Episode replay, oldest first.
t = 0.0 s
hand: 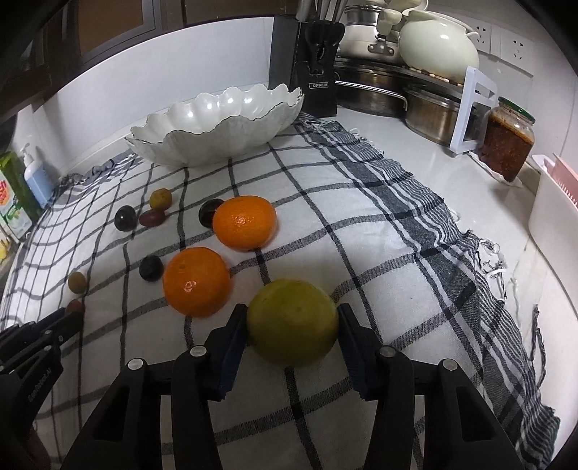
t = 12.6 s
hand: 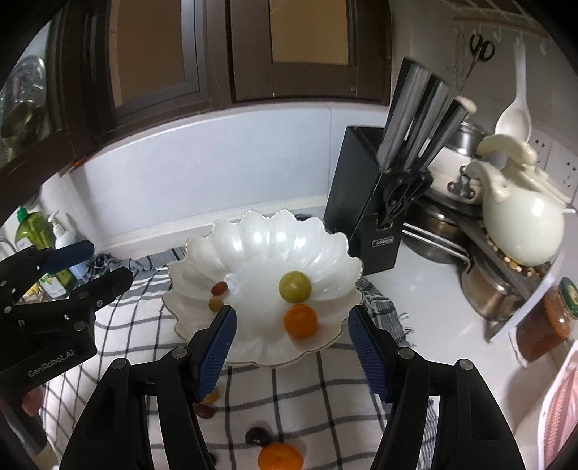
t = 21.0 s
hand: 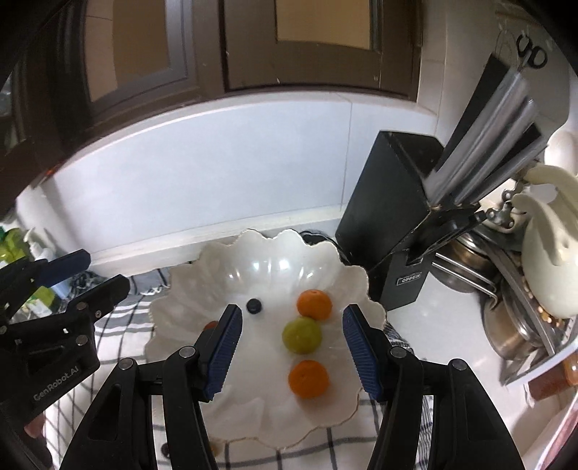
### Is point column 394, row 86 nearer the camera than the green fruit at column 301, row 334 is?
No.

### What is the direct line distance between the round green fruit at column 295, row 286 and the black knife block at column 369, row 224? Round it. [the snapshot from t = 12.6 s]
14 cm.

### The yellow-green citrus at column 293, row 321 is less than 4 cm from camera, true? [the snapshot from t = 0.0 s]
No.

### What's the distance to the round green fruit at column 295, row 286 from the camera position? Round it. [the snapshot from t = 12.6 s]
31 cm.

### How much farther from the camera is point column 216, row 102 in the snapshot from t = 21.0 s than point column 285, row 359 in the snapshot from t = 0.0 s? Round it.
16 cm.

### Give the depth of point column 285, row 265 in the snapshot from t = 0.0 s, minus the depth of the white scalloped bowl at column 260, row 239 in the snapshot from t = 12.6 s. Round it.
-24 cm.

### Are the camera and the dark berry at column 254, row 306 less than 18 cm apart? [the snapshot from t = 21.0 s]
No.

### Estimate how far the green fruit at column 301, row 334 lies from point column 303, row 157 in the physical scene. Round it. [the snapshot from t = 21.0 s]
25 cm.

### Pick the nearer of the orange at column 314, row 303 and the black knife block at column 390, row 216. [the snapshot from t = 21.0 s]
The black knife block.

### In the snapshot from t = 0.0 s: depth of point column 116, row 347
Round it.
12 cm.

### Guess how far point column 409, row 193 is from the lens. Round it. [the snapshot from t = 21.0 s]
18 cm.

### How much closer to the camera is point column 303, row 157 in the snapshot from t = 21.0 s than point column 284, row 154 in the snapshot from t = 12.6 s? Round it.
8 cm.

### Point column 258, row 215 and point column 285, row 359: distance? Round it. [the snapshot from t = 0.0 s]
10 cm.

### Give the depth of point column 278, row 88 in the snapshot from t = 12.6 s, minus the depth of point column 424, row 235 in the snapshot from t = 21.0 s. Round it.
17 cm.

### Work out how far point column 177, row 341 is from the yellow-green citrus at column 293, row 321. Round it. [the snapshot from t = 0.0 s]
9 cm.

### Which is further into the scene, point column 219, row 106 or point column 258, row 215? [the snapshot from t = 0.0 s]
Point column 219, row 106.

